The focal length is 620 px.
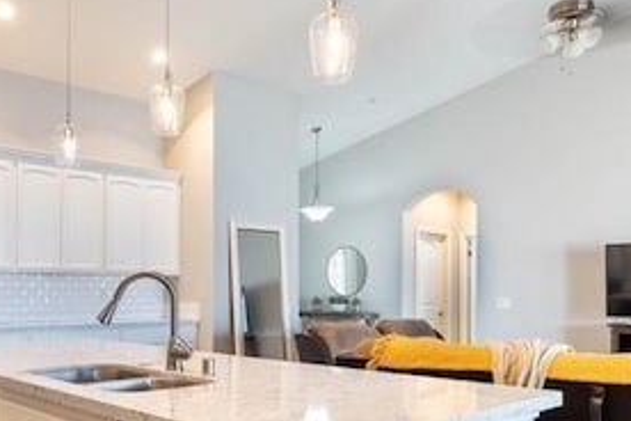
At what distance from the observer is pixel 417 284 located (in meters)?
8.33

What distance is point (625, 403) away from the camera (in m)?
2.56

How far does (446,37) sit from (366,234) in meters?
3.03

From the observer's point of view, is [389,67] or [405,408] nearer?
[405,408]

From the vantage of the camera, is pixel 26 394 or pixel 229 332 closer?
pixel 26 394

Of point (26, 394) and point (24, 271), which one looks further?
point (24, 271)

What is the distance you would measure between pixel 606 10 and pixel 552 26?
8.22 ft

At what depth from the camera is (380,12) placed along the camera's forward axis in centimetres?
579

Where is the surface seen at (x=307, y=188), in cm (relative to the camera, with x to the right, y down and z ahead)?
(-19, -29, 965)

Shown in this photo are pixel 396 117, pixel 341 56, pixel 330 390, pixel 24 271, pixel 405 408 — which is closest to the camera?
pixel 405 408

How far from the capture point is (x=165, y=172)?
6.07 meters

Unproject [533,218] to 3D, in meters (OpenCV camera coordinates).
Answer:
(2.37, 0.14, 7.38)

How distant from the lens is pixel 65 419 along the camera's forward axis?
173 centimetres

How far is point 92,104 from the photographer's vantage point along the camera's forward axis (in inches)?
233

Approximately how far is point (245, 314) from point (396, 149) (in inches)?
138

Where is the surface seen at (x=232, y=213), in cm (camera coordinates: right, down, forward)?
(-84, 5, 601)

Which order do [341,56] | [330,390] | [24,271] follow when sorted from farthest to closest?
[24,271] > [341,56] > [330,390]

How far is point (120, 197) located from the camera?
5.67 metres

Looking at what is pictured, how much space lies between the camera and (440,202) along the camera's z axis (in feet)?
30.3

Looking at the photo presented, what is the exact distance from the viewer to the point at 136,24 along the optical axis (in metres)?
5.09

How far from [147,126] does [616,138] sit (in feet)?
15.7

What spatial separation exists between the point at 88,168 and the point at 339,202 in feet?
14.3

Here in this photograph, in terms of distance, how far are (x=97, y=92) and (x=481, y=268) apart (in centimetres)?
475
